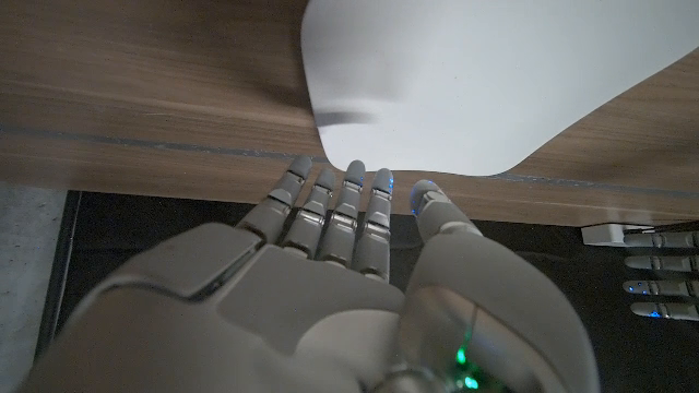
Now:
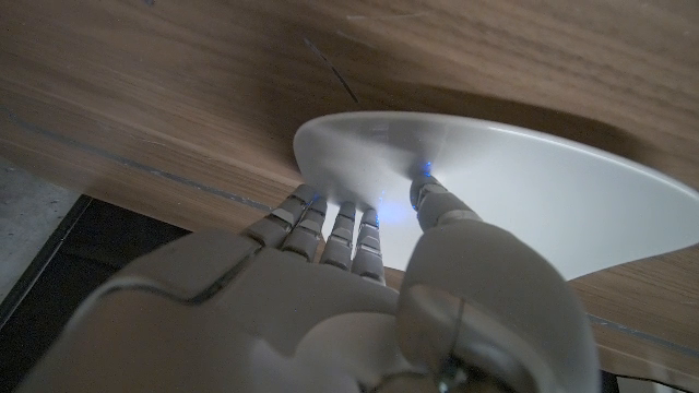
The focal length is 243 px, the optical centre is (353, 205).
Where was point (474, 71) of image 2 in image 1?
out of view
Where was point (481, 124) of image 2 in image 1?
out of view
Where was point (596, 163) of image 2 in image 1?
out of view
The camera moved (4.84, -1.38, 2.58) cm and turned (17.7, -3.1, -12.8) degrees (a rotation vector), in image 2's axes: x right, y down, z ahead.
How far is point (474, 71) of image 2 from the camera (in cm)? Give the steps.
Match in image 1: out of view, so can't triangulate
Depth ≈ 9.1 cm
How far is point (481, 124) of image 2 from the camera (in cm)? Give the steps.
Match in image 1: out of view, so can't triangulate
Depth ≈ 9.8 cm
